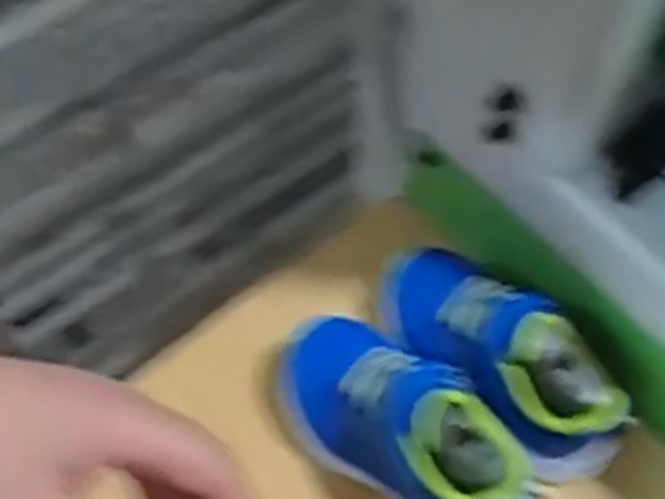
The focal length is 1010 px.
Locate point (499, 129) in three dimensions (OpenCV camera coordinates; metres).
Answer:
(0.083, -0.060, 0.497)

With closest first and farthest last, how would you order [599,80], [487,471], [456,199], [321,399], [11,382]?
[11,382] → [599,80] → [487,471] → [321,399] → [456,199]

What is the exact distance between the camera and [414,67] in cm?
53.5

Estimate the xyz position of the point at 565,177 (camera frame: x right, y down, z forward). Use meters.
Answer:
(0.115, -0.036, 0.493)

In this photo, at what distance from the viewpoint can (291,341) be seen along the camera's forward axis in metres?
0.56

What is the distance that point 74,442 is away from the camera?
0.35 metres

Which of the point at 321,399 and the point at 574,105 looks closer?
the point at 574,105

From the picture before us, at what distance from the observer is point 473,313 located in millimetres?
543

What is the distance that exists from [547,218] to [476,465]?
0.13 meters

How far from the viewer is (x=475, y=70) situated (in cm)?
49.1

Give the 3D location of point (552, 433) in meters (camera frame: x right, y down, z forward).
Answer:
(0.115, 0.096, 0.521)

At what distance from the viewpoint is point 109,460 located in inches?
13.94

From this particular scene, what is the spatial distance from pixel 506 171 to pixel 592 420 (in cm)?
13.4

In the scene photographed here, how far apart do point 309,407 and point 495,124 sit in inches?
6.99

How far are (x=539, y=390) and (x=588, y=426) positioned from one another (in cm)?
3.0

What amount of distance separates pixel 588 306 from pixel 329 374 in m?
0.15

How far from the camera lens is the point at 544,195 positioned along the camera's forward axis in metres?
0.51

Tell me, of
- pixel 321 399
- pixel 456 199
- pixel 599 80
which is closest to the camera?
pixel 599 80

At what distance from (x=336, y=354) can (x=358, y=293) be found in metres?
0.08

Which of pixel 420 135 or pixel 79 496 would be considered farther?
pixel 420 135

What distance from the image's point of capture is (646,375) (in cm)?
52.7

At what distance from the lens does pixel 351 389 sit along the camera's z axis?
522 millimetres

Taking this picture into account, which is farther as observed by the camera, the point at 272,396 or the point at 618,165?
the point at 272,396
